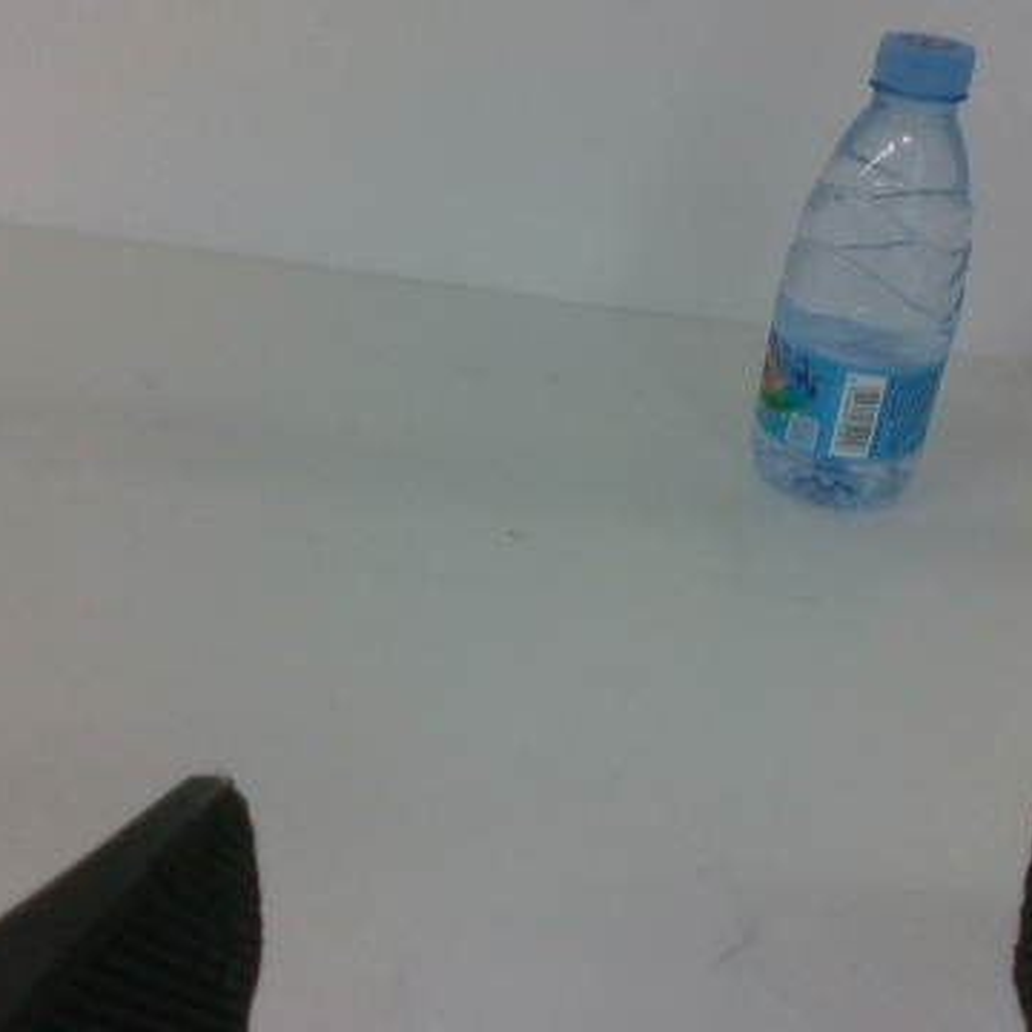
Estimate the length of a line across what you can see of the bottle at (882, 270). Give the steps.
True size: about 6.3 cm
Edges: (790, 247), (965, 291)
Apparent size = sqrt((965 - 790)^2 + (291 - 247)^2) = 180 px
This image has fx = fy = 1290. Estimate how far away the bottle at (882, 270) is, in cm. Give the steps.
Depth = focal length * true size / apparent size = 1290 * 6.3 / 180 = 45.1 cm
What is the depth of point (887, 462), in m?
0.478
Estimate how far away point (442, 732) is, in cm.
35.9
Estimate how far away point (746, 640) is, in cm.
41.4
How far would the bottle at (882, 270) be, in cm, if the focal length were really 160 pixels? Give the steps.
Depth = focal length * true size / apparent size = 160 * 6.3 / 180 = 5.6 cm
